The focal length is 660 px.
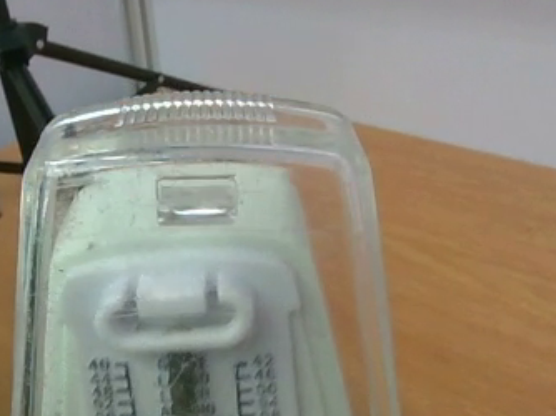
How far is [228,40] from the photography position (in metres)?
0.770

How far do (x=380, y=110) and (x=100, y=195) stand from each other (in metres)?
0.611

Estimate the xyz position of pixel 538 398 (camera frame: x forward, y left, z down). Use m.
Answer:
(0.334, -0.128, 0.095)

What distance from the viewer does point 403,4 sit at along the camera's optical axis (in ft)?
2.012

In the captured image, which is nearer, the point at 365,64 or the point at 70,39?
the point at 365,64

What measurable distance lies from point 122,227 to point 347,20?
61.3 cm

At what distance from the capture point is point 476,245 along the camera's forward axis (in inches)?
18.39

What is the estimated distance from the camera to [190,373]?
7.8 cm

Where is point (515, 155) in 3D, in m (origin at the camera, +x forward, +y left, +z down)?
(0.595, -0.204, -0.045)

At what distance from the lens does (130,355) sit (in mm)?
77

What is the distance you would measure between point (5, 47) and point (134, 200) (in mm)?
404

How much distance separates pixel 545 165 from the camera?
58.1 cm

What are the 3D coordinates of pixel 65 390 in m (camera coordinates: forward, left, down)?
(0.078, 0.026, 0.023)

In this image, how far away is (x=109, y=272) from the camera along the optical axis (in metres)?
0.077

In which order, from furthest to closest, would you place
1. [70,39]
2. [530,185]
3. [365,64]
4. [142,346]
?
[70,39] > [365,64] > [530,185] > [142,346]

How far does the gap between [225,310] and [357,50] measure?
612 mm

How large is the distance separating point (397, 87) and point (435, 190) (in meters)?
0.142

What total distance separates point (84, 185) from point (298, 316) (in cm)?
3.0

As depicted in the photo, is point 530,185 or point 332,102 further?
point 332,102

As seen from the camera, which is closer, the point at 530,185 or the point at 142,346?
the point at 142,346

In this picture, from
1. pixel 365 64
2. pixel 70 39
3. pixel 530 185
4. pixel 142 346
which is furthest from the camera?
pixel 70 39

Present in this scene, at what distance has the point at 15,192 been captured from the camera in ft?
1.875

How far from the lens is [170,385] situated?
78 millimetres
